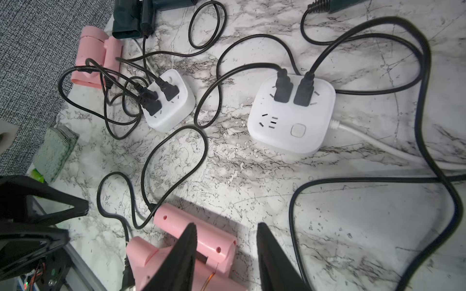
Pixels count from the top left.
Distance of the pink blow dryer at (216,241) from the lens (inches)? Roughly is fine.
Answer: 8 inches
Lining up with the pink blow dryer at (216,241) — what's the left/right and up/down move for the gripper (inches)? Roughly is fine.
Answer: 1 inch left and 4 inches down
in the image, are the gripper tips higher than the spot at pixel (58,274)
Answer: yes
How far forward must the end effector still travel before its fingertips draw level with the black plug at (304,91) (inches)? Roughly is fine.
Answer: 5 inches
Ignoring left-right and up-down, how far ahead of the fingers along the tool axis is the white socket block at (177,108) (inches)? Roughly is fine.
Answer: 9 inches
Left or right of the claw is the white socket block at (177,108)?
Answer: left
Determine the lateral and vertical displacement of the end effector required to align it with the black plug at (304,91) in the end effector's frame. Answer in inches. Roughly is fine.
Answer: 4 inches right; 2 inches up
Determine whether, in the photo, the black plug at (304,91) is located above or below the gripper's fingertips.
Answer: above
